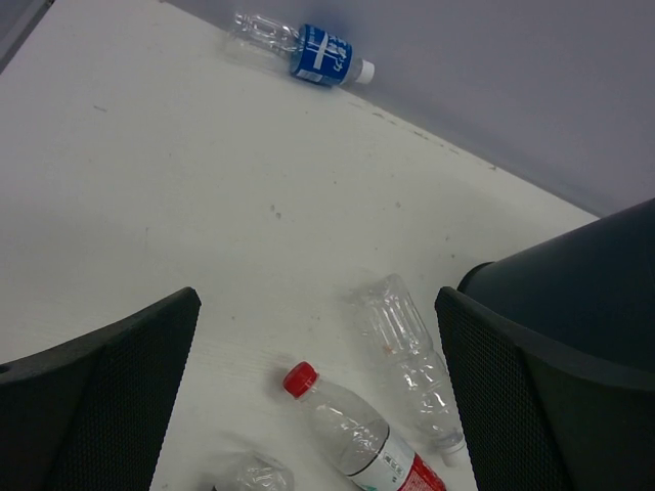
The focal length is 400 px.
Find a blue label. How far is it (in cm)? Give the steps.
Location: (321, 60)
Opposite edges: (298, 49), (349, 65)
Apparent span = sqrt((349 - 298)^2 + (65 - 49)^2) = 53 px
True span: about 7.2 cm
Distance = focal length * true span / apparent span = 400 * 7.2 / 53 = 54.3 cm
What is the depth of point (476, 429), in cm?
10.8
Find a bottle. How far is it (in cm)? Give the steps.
Location: (355, 439)
Opposite edges: (332, 464), (381, 417)
Apparent span = sqrt((381 - 332)^2 + (464 - 417)^2) = 68 px
True span: about 6.3 cm
Distance = focal length * true span / apparent span = 400 * 6.3 / 68 = 37.1 cm
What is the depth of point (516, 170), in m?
0.71
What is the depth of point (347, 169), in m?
0.54
